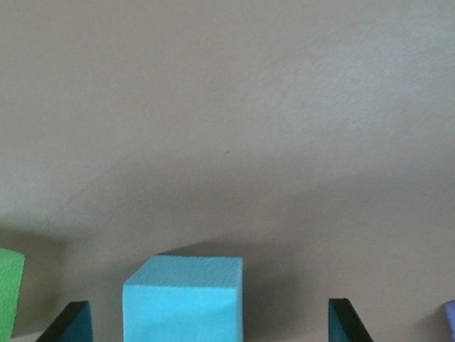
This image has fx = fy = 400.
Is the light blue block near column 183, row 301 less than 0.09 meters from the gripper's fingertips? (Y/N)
Y.
